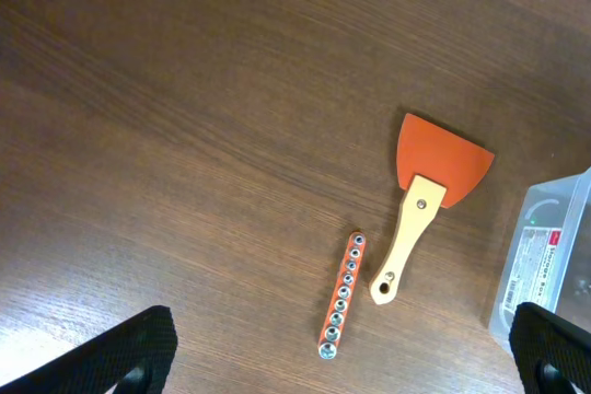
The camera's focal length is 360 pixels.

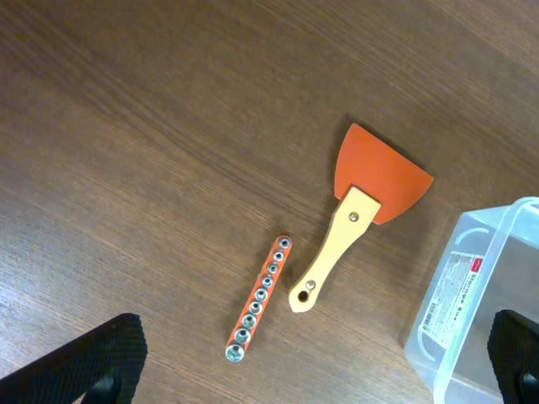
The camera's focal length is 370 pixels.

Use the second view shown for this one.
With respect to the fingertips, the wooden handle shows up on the right side of the frame.
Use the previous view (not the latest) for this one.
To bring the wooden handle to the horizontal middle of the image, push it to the left.
